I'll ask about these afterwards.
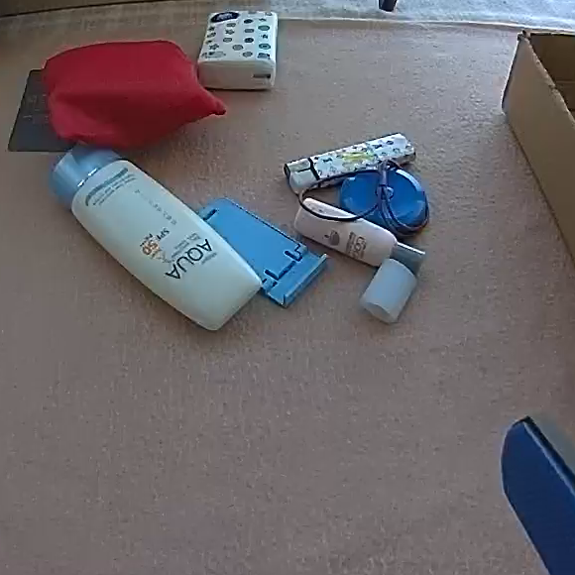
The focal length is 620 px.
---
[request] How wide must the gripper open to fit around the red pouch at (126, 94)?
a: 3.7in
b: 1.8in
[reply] a: 3.7in
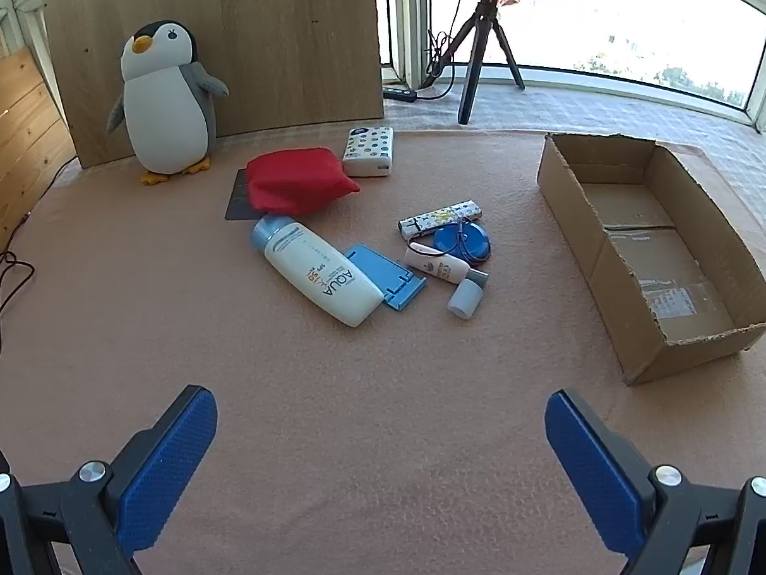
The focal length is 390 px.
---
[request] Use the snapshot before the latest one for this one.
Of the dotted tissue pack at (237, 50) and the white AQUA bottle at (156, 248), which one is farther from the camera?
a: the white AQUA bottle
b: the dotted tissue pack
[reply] b: the dotted tissue pack
